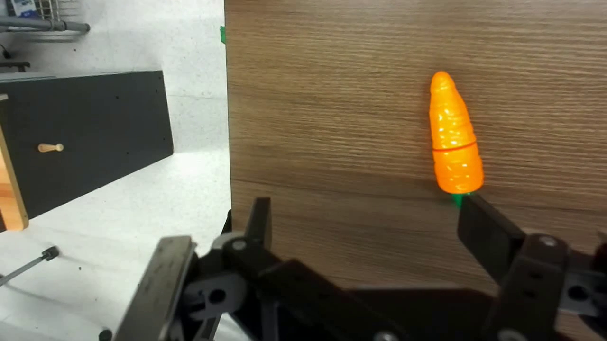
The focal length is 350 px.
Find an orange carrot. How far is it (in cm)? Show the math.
Position in the image: (458, 164)
Edge pixels: (432, 135), (472, 129)
Span in the image = sqrt((472 - 432)^2 + (135 - 129)^2) = 40 px
Physical span: about 3.0 cm
Distance = focal length * physical span / span in the image = 350 * 3.0 / 40 = 26.2 cm
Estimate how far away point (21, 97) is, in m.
0.71
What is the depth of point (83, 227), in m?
1.46
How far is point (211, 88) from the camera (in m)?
1.10
